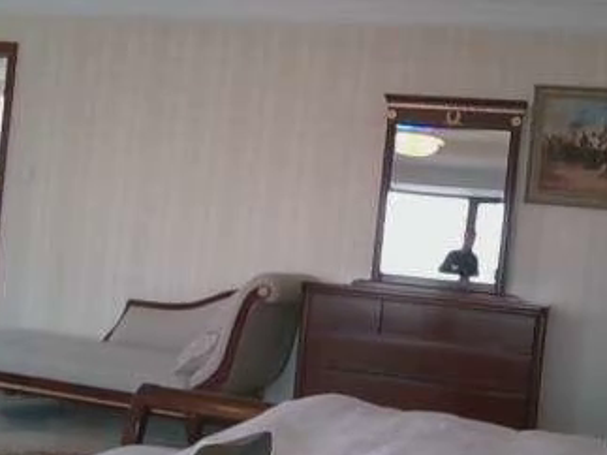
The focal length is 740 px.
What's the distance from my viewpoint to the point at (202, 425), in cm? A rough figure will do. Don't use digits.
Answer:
three hundred fifteen centimetres
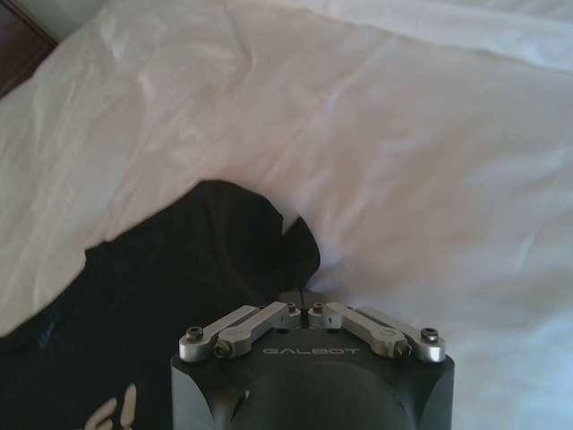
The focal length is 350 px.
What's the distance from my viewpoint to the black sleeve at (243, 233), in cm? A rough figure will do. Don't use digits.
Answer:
thirty-four centimetres
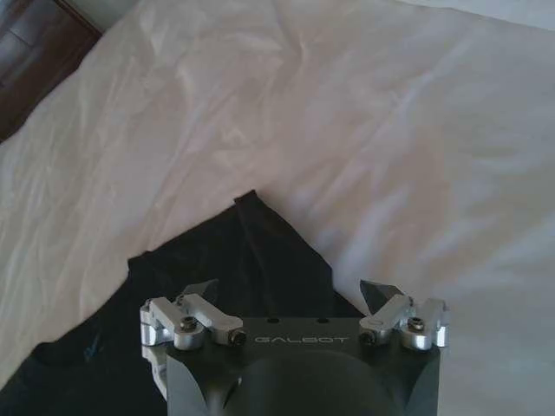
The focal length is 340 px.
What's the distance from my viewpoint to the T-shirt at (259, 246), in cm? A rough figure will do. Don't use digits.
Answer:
thirty-two centimetres
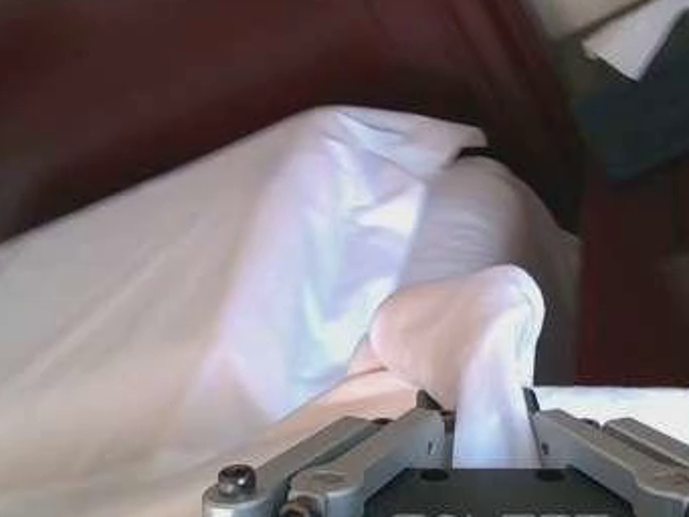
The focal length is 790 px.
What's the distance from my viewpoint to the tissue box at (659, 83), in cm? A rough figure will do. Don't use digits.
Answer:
fifty-nine centimetres
